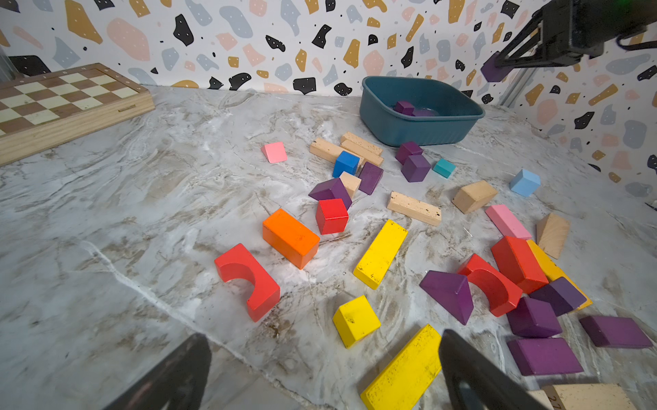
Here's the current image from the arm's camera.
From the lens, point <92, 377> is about 162 mm away.
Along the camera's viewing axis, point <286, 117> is 428 mm out.
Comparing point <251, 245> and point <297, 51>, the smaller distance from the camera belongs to point <251, 245>.
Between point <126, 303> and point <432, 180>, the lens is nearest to point <126, 303>.
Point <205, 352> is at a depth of 91 mm.
